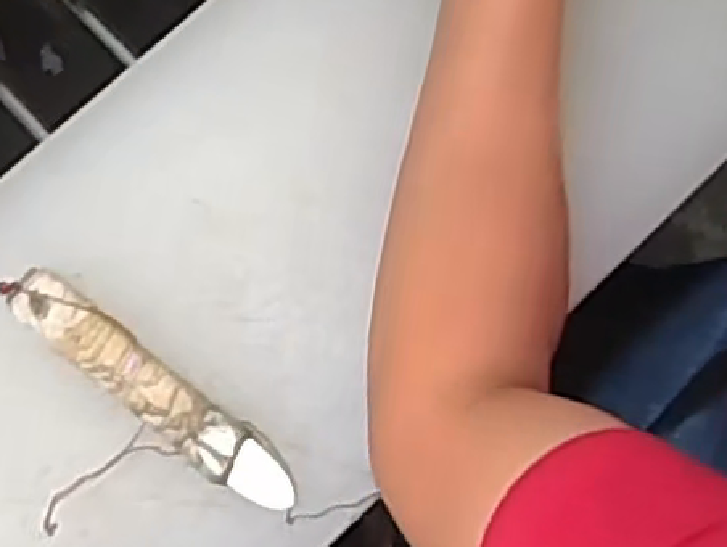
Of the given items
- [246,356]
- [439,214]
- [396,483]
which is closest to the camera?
[396,483]

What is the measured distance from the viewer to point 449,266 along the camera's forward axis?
436mm

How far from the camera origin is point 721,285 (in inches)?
26.76

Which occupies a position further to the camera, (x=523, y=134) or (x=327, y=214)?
(x=327, y=214)

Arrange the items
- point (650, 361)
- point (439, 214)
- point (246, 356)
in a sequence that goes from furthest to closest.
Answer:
1. point (650, 361)
2. point (246, 356)
3. point (439, 214)

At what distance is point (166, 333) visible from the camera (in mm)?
500

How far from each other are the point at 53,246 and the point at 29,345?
4.9 centimetres

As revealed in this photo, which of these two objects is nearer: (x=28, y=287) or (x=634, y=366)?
(x=28, y=287)

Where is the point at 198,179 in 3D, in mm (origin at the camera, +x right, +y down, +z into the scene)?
(-82, -47, 507)

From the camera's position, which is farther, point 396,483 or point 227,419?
point 227,419

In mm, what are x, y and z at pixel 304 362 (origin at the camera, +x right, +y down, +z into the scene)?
(-28, 43, 493)

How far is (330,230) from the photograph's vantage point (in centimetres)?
50.5

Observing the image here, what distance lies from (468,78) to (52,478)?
0.871ft

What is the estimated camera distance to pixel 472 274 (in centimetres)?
43.5

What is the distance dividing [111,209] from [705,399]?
1.259 ft

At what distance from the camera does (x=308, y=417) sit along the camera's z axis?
1.590 feet

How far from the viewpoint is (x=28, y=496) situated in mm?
491

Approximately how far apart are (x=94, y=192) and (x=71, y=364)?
8.5 centimetres

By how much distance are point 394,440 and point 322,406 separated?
8.4cm

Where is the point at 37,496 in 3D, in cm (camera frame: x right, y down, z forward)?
(-15.1, 10.3, 48.2)

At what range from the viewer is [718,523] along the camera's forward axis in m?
0.284

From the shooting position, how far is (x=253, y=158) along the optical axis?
50.7 cm

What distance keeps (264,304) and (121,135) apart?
11.1 cm
